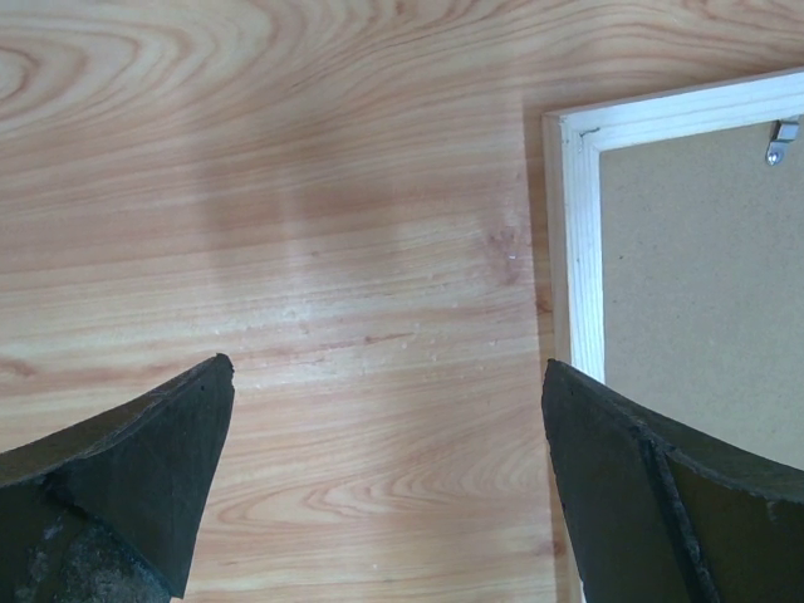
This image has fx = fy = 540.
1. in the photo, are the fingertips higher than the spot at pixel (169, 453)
Yes.
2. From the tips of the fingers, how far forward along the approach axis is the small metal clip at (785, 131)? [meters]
The small metal clip at (785, 131): 0.099 meters.
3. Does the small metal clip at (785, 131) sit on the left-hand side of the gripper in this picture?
No.
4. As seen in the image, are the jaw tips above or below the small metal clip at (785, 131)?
In the image, the jaw tips are below the small metal clip at (785, 131).
